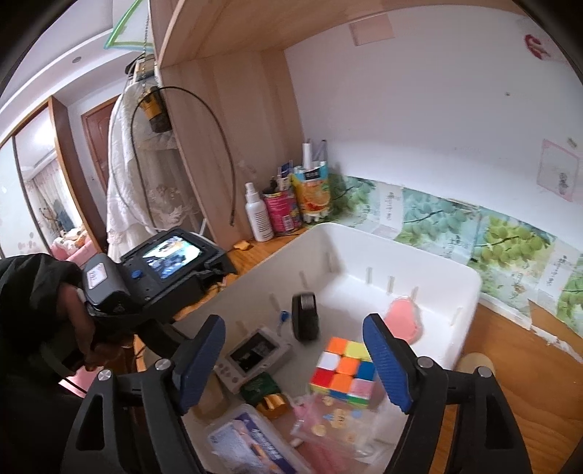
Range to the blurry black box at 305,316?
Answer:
around 26.3 centimeters
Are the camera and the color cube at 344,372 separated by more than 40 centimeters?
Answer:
nope
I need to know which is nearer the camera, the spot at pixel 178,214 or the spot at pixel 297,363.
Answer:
the spot at pixel 297,363
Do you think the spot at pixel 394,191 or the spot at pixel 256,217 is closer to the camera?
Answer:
the spot at pixel 394,191
